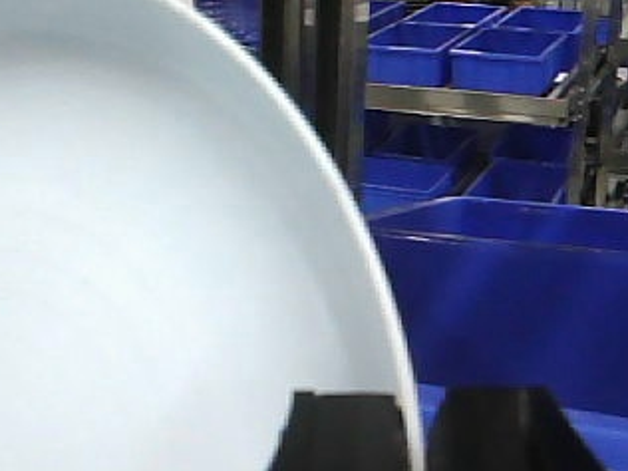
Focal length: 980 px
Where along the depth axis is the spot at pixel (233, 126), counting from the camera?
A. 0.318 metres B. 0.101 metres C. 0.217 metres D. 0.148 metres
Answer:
D
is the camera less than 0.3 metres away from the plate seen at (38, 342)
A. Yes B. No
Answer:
A
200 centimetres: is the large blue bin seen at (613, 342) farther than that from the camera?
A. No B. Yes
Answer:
A
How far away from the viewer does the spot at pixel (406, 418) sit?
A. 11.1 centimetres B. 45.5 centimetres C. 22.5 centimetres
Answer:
A
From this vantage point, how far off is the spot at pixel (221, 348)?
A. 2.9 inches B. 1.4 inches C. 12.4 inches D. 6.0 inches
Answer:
D
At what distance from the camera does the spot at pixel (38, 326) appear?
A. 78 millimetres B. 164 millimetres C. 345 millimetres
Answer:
B
